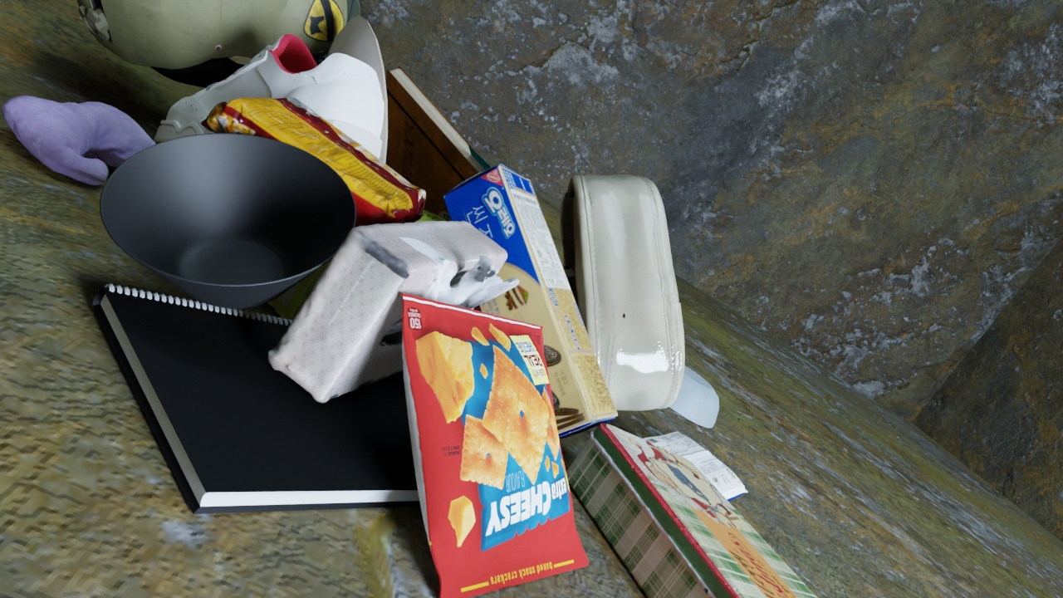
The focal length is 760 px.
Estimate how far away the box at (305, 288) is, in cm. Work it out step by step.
Opposite edges: (275, 312), (432, 212)
Real size ≈ 14.7 cm
Size in the image = √((432 - 275)² + (312 - 212)²) = 186 px
Depth = focal length · real size / size in the image = 760 · 14.7 / 186 = 60.1 cm
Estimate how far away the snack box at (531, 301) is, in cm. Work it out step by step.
Opposite edges: (478, 173), (574, 432)
Real size ≈ 21.0 cm
Size in the image = √((574 - 478)² + (432 - 173)²) = 276 px
Depth = focal length · real size / size in the image = 760 · 21.0 / 276 = 57.8 cm
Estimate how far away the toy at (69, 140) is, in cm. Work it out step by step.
Opposite edges: (5, 102), (136, 153)
Real size ≈ 9.7 cm
Size in the image = √((136 - 5)² + (153 - 102)²) = 141 px
Depth = focal length · real size / size in the image = 760 · 9.7 / 141 = 52.3 cm
